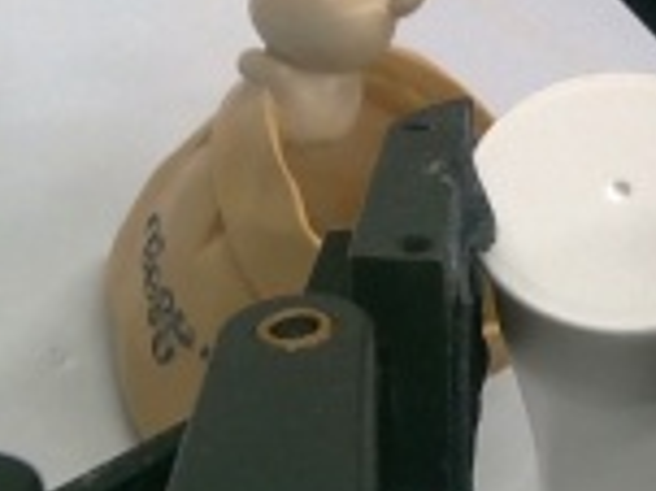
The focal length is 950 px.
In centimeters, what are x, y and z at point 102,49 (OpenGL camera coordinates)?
(-6.3, 5.7, -28.3)

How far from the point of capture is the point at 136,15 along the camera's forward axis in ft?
0.985

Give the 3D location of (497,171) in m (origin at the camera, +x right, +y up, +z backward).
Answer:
(0.018, 0.008, -0.099)

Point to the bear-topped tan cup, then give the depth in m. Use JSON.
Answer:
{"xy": [232, 254], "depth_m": 0.175}

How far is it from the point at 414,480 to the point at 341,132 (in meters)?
0.106

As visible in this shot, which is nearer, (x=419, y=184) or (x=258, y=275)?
(x=419, y=184)

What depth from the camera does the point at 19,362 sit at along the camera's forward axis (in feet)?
0.695

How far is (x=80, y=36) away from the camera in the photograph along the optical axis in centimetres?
28.2

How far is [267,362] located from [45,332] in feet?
0.518

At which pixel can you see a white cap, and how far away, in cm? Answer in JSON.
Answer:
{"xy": [623, 219], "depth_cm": 9.2}

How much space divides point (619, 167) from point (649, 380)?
0.022 metres

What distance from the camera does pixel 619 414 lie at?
0.100 metres

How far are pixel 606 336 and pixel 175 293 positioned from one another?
11.5 centimetres

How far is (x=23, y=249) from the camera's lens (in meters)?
0.229

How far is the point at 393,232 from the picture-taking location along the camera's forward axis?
0.273ft

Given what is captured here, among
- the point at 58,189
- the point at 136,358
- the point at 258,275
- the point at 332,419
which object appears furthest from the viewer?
the point at 58,189

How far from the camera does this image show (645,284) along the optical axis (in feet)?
0.288

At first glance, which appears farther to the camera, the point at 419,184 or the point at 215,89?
the point at 215,89

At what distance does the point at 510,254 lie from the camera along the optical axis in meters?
0.094
